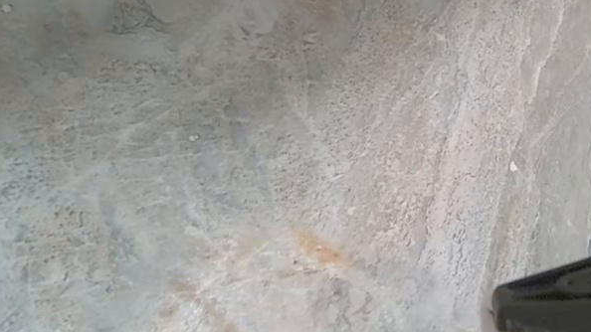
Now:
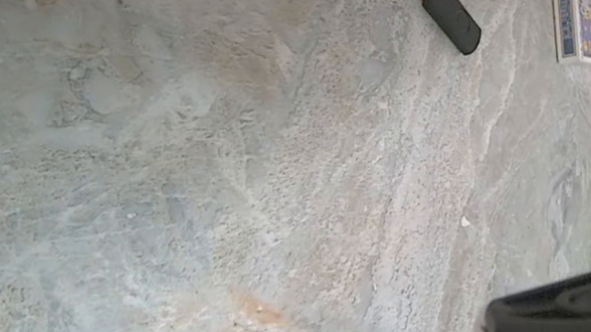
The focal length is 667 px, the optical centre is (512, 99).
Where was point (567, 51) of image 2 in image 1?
out of view
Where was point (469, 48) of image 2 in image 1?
out of view
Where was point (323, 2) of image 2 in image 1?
out of view
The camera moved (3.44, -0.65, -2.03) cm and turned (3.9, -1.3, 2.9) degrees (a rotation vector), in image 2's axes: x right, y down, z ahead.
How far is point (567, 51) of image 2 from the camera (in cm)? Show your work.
In image 1: out of view, so can't triangulate
Estimated depth ~ 44.6 cm
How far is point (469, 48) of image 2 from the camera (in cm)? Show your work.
In image 1: out of view, so can't triangulate
Estimated depth ~ 35.5 cm
